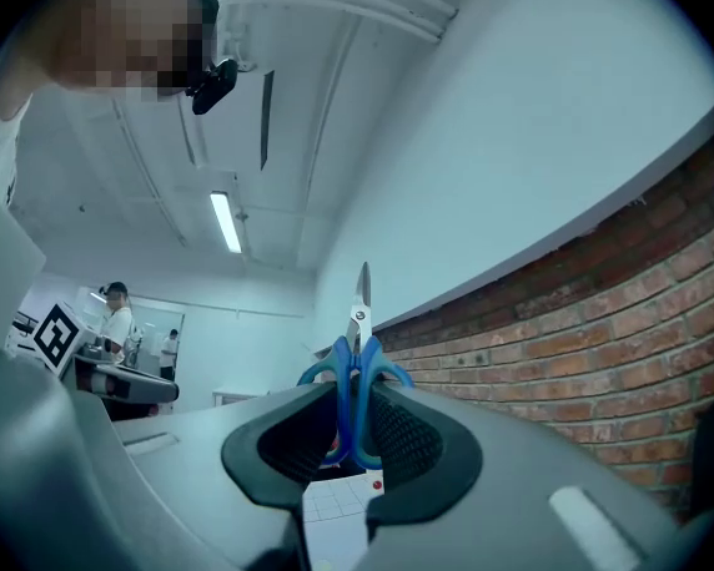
Query: Distance of the surface at <300, 363> from the lens (feet)? Format: JSON
Result: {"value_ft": 10.5}
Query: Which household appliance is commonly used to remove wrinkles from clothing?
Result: An iron
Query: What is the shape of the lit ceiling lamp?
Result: A long, narrow rectangle
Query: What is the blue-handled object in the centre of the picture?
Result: A pair of scissors
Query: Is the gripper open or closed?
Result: The gripper is closed around an object.
